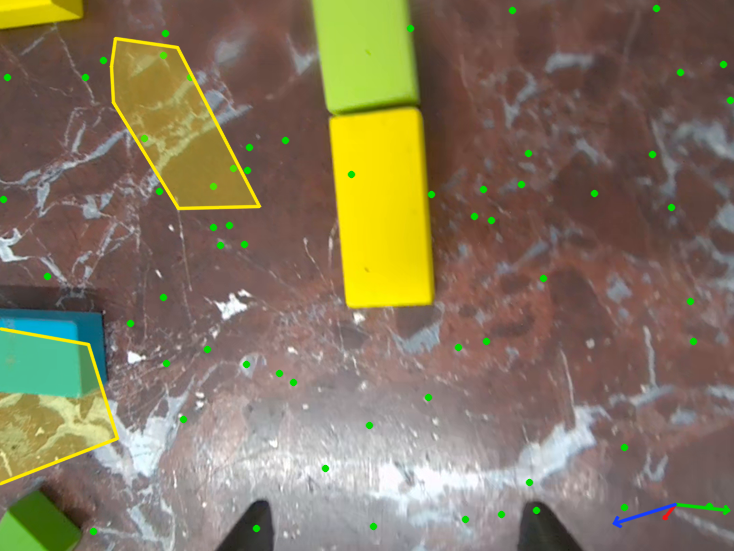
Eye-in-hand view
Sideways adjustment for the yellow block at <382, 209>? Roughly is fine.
5mm to the left
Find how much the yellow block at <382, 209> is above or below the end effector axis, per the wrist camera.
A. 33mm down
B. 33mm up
B
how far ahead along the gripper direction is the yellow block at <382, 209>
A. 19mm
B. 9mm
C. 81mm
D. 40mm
C
